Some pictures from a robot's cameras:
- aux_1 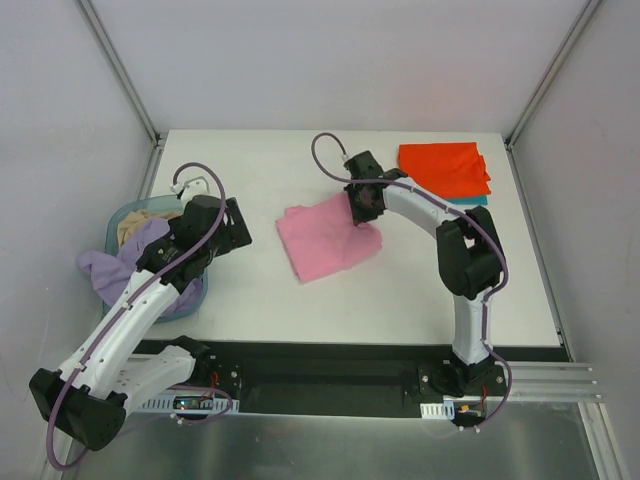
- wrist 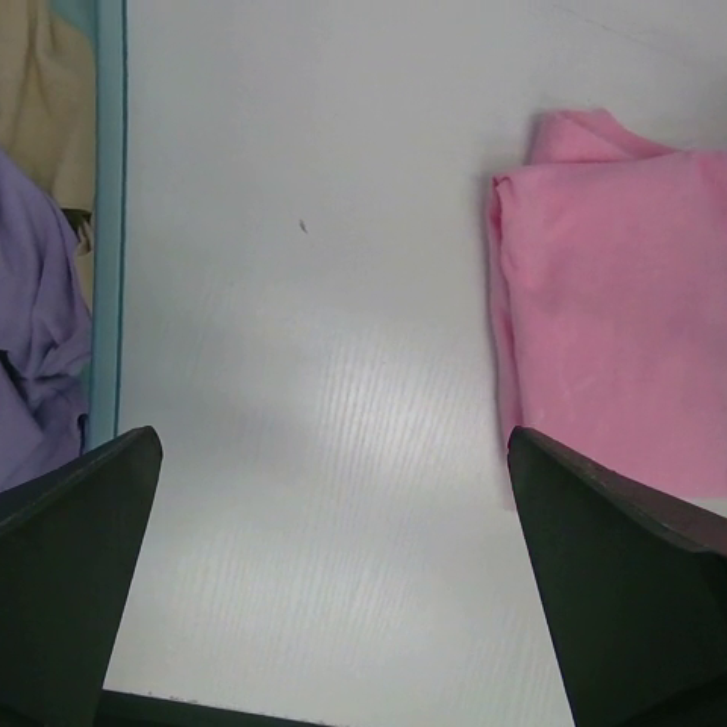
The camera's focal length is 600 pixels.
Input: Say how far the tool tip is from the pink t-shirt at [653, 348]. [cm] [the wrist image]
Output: 26.9 cm
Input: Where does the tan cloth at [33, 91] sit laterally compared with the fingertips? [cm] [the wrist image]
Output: 13.9 cm to the left
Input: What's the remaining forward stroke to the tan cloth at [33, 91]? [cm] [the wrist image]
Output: 19.0 cm
